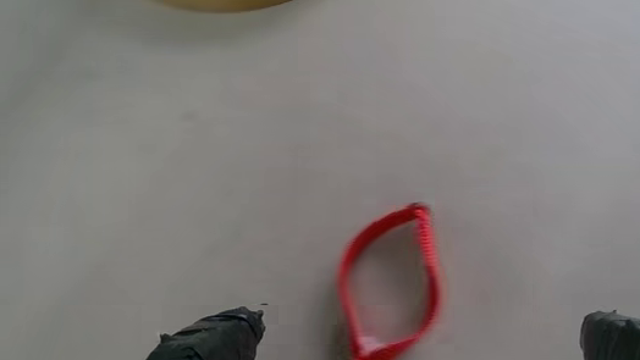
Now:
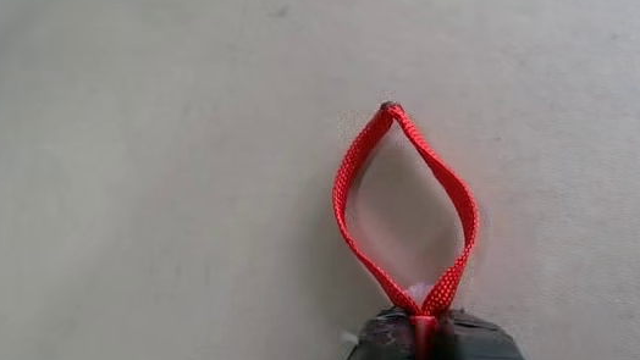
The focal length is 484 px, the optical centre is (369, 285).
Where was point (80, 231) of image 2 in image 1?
[38, 296]
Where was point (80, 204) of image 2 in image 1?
[37, 275]
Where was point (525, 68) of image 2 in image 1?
[375, 153]
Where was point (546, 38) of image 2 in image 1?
[391, 128]
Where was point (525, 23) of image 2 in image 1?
[376, 117]
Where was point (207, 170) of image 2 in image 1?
[135, 243]
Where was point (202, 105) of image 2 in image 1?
[131, 192]
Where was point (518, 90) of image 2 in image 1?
[369, 170]
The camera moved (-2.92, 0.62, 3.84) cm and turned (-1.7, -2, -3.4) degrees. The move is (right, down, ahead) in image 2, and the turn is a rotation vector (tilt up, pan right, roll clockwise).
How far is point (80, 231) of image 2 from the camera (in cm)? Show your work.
Match in image 1: (38, 296)
Lens distortion: small
Corrected for the turn = (38, 296) rotated by (1.7, 2, 3.4) degrees = (62, 263)
Parallax in y = 263 - 231 = 32 px
Pixels from centre = 263 - 285 = -22 px
Depth = (focal length * move down - pixels from centre * move ahead) / parallax = (484 * 0.62 - (-22) * 3.84) / 32 = (300.08 - (-84.48)) / 32 = 384.56 / 32 = 12.0 cm
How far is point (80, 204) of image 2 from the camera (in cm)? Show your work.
Match in image 1: (37, 275)
Lens distortion: small
Corrected for the turn = (37, 275) rotated by (1.7, 2, 3.4) degrees = (62, 242)
Parallax in y = 242 - 204 = 38 px
Pixels from centre = 242 - 285 = -43 px
Depth = (focal length * move down - pixels from centre * move ahead) / parallax = (484 * 0.62 - (-43) * 3.84) / 38 = (300.08 - (-165.12)) / 38 = 465.2 / 38 = 12.2 cm
